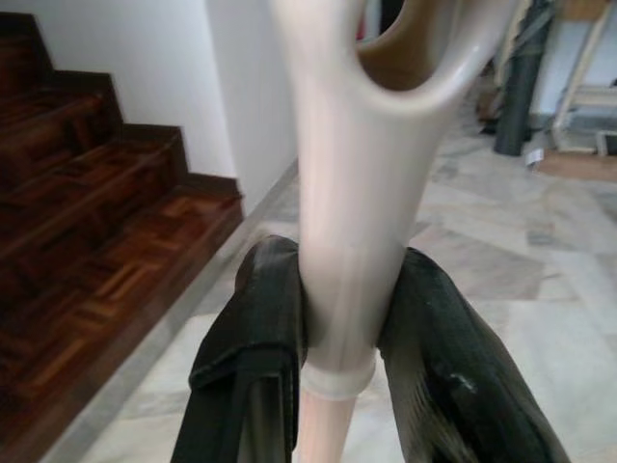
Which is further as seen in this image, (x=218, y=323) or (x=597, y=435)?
(x=597, y=435)

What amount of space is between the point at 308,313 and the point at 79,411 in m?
0.92

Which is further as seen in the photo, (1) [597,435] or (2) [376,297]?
(1) [597,435]

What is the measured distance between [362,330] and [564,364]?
1049 mm

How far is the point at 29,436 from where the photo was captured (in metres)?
0.73

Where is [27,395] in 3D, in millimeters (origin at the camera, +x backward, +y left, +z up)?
(-756, 545, -315)

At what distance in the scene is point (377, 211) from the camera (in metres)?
0.06

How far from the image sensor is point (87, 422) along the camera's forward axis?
809 mm

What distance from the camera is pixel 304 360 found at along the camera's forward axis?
0.09 metres

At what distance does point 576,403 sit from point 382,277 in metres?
1.01

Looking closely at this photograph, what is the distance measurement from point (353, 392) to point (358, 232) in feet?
0.19

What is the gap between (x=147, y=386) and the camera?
91.9 cm

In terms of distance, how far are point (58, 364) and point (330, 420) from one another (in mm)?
875

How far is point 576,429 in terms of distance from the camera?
0.81 meters

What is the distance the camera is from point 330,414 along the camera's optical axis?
0.11 m

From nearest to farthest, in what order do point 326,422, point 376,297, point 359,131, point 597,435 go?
point 359,131, point 376,297, point 326,422, point 597,435

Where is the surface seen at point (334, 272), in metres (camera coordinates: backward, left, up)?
(-0.073, -0.004, -0.008)

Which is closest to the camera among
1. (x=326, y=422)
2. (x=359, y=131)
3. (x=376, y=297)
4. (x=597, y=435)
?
(x=359, y=131)

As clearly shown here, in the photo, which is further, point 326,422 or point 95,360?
point 95,360

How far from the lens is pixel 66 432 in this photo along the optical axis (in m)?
0.78

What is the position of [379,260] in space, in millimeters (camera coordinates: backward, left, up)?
(-72, -12, -5)

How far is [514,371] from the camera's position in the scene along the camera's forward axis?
6.4 centimetres

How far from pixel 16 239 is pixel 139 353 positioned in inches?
14.38
